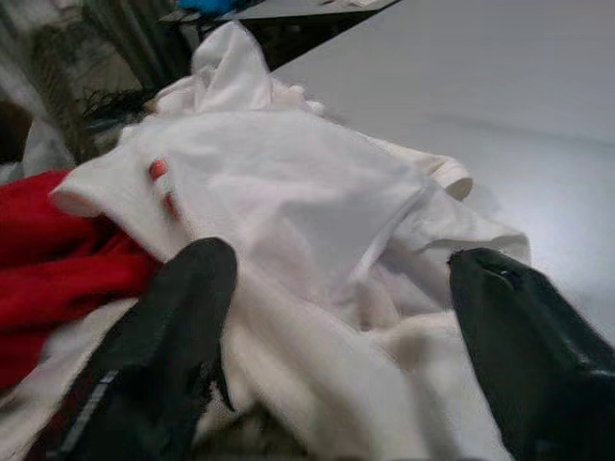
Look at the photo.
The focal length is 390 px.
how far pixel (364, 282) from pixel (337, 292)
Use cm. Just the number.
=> 1.2
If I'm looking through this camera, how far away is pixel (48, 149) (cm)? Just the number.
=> 97.6
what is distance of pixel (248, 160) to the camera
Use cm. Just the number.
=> 15.3
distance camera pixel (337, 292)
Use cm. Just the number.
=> 14.2
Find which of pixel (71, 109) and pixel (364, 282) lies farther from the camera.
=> pixel (71, 109)
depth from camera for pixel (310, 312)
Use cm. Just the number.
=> 12.0
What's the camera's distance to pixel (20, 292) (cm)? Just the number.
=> 13.6
